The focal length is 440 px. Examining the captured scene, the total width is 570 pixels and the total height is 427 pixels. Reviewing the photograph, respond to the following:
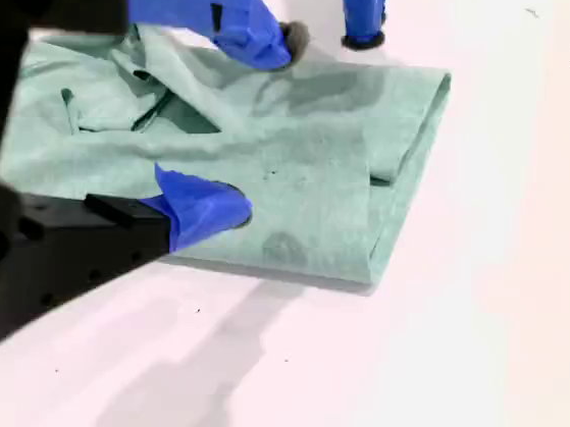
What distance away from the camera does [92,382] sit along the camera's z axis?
0.163 m

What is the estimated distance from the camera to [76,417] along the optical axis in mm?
154

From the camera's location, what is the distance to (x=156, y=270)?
0.638 ft

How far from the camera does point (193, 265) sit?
0.632ft

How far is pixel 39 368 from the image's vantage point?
16.9cm

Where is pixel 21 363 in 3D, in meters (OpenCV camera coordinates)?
(-0.098, 0.061, 0.172)

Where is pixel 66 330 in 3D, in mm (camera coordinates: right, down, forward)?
(-85, 51, 179)

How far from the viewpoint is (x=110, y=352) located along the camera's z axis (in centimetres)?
17.0

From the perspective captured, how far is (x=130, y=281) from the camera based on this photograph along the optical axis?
0.192 m

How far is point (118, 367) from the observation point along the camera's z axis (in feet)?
0.543

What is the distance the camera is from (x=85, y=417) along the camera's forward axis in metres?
0.154
